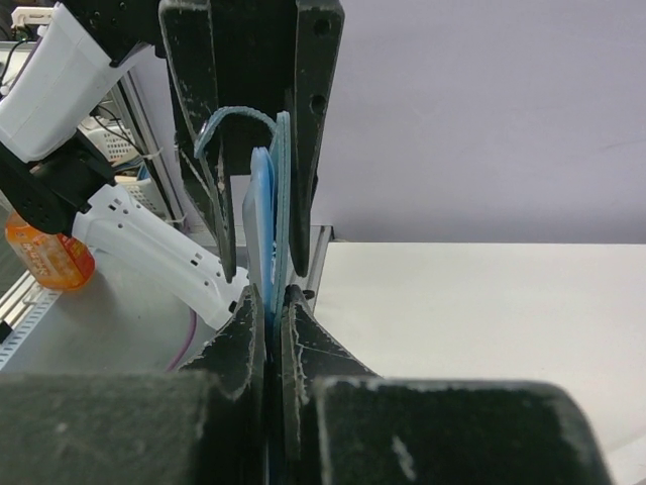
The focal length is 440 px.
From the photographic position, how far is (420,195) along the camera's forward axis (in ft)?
2.425

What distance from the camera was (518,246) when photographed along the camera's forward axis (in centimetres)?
71.1

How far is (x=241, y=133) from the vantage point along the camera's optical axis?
0.232m

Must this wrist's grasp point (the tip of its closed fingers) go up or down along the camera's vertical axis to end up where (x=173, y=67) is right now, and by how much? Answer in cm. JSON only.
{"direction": "up", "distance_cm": 9.3}

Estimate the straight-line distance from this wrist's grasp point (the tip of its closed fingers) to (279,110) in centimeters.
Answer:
11.3

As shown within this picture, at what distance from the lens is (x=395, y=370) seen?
0.565 meters

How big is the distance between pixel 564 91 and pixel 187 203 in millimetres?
630

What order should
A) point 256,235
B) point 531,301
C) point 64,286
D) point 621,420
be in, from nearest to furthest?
point 256,235, point 621,420, point 531,301, point 64,286

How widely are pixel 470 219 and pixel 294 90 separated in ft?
2.002

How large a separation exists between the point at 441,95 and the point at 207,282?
415 millimetres

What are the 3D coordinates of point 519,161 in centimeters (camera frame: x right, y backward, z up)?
(28.8, -67.5, 12.0)

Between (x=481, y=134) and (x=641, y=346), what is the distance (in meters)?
0.333

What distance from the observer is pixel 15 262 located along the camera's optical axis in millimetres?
2148

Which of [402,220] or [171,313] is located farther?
[402,220]

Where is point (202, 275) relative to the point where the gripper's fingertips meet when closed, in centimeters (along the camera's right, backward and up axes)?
(-11.5, -31.6, -1.8)

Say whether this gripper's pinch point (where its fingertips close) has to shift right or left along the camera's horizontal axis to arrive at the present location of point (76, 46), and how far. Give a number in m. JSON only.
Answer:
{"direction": "left", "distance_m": 0.161}

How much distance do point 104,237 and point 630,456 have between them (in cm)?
56.5

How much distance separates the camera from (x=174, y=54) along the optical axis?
180 mm

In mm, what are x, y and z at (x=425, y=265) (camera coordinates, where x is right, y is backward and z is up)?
(158, -703, -36)

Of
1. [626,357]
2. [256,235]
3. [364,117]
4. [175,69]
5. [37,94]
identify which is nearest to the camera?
[256,235]

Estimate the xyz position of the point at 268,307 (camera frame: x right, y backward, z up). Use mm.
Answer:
(-15, -117, -18)

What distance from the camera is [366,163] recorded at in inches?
28.16

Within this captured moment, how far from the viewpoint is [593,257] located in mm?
676

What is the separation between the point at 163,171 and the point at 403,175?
0.415 metres

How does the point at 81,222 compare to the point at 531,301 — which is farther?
the point at 531,301

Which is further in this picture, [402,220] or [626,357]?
[402,220]

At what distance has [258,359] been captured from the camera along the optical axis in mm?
84
